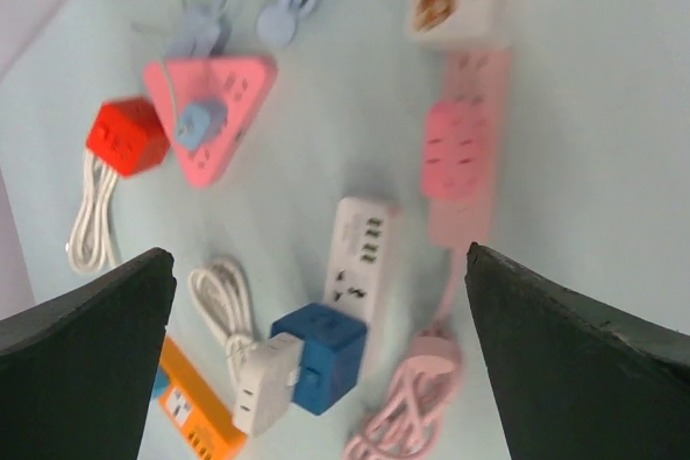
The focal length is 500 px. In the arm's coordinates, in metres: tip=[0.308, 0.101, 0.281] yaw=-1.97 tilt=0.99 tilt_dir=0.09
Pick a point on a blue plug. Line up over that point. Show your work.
Blue plug: at (332, 333)
Where the gripper would land: (534, 208)
Offset right in the image ~ -0.132 m
Offset up in the image ~ -0.099 m
Image right, in the arm's axes = (cos(yaw), sin(yaw)) = (cos(-1.97), sin(-1.97)) = (-0.389, -0.921)
Image up, in the arm's axes = (-sin(yaw), cos(yaw)) = (0.921, -0.389)
Move = offset right * image right + offset up * image up = -0.132 * (-0.389, -0.921) + (-0.099) * (0.921, -0.389) = (-0.040, 0.160) m
Goal = tip + move = (0.308, 0.101) + (-0.040, 0.160) = (0.268, 0.261) m
Distance to move = sqrt((-0.040)**2 + 0.160**2) = 0.165 m
Lined up to begin with (within 0.02 m)? 0.165 >= 0.02, so no
